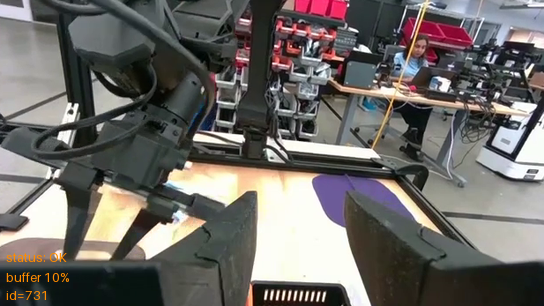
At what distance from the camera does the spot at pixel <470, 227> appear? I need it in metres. The depth is 2.08 m.
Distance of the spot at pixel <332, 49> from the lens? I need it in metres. Estimated at 2.18 m.
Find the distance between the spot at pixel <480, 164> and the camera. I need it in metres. I'd estimate 3.28 m.
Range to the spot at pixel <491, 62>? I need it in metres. The camera is 3.36 m from the spot at pixel <491, 62>.
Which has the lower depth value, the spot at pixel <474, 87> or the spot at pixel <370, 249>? The spot at pixel <370, 249> is closest.
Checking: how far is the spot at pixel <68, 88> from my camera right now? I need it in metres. It's about 0.54 m away.
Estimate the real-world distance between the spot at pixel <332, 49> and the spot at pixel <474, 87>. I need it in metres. 1.57 m
